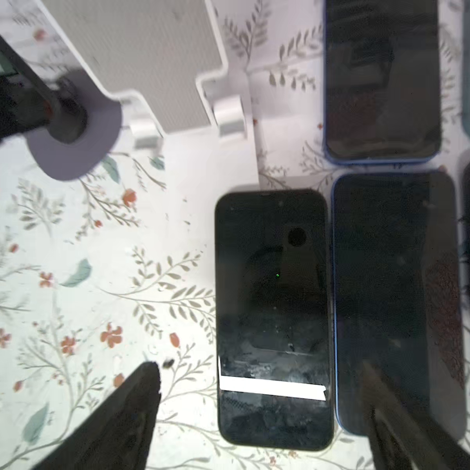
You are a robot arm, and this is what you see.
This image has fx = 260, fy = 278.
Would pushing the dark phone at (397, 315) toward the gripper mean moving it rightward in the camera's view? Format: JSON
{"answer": "no"}
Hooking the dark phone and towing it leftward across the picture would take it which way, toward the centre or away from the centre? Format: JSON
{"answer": "toward the centre"}
